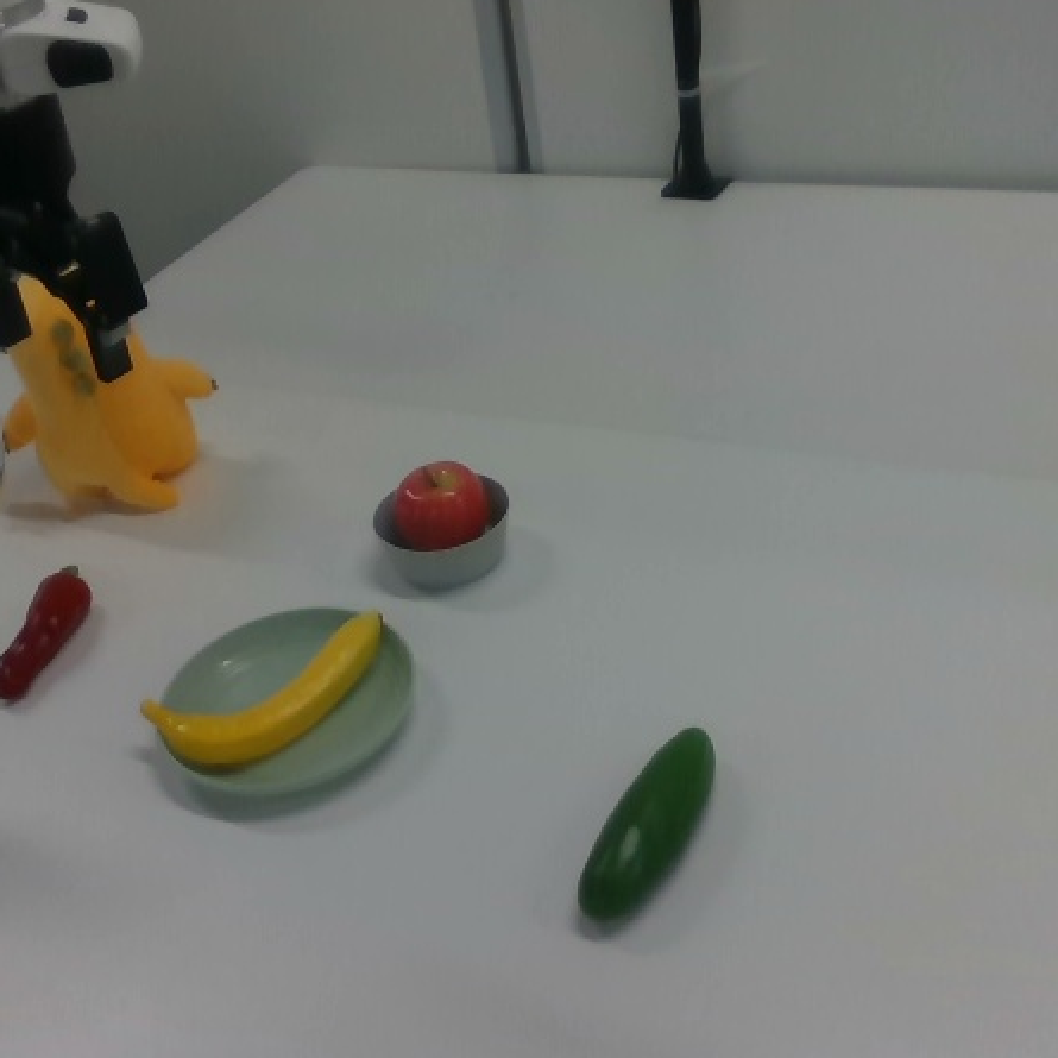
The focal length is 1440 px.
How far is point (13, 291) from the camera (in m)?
0.892
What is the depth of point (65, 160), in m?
0.804
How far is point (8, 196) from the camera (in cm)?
78.5
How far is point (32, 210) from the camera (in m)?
0.802
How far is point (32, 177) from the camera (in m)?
0.786
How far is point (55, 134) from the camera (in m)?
0.792
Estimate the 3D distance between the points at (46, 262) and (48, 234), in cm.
1.9
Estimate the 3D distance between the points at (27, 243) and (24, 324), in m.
0.103
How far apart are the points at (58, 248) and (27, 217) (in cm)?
2.4
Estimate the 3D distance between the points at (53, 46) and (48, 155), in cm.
6.4
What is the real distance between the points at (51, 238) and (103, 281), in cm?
4.0
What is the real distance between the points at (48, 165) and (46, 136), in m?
0.015
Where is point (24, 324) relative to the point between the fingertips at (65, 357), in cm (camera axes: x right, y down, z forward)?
-3.2, -2.3, 2.2
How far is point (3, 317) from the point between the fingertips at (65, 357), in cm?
4.8
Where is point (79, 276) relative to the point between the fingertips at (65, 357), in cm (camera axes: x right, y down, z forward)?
2.5, -4.1, -5.9
